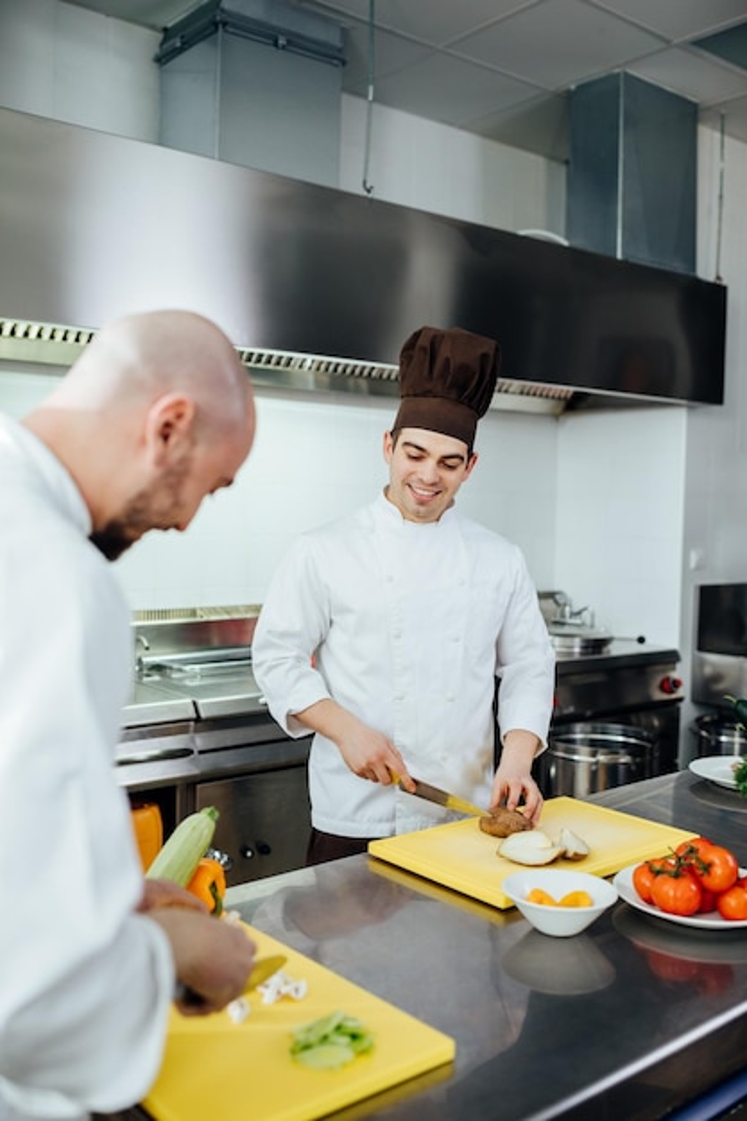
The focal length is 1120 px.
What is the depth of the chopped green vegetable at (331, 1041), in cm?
119.3
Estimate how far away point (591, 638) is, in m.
4.164
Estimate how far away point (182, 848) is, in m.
1.419
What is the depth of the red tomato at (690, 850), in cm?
165.1
